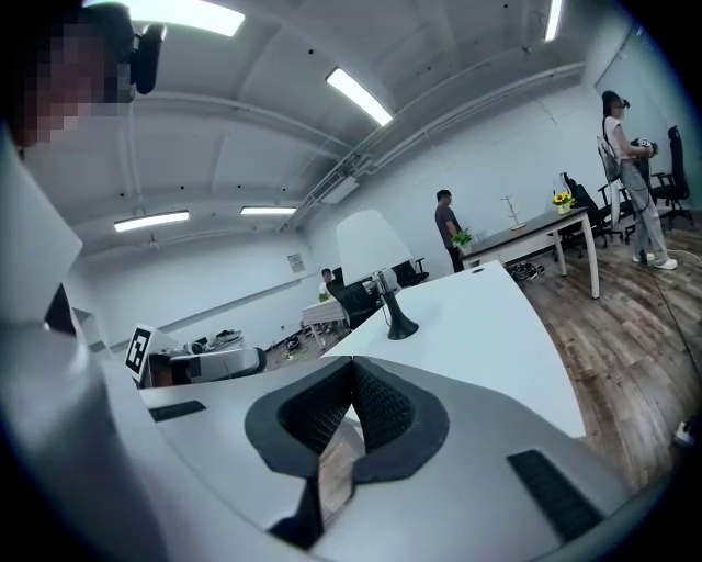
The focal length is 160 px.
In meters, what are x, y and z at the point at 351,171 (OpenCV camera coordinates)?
(-0.053, -2.166, 3.176)

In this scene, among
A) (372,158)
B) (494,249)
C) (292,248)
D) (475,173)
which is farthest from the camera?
(292,248)

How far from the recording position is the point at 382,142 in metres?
2.843

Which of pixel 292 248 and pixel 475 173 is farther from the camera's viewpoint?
pixel 292 248

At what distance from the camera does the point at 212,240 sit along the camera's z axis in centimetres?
323.6

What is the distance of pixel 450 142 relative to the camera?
2356mm

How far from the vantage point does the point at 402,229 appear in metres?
3.508

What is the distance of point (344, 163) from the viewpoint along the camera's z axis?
10.233 feet

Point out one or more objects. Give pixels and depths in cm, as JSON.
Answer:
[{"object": "lamp", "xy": [377, 258], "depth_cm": 40.3}]

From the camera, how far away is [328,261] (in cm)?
506.5

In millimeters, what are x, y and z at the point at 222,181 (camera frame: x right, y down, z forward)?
(-2468, -1721, 2349)

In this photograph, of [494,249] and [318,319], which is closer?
[494,249]

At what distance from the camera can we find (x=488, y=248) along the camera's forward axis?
107.5 cm

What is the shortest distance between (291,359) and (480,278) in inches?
123.16

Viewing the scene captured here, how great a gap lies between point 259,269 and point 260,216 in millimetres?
1411

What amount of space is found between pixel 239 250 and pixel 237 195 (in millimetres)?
1488

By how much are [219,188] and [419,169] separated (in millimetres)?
3990

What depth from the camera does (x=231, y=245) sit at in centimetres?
360.0
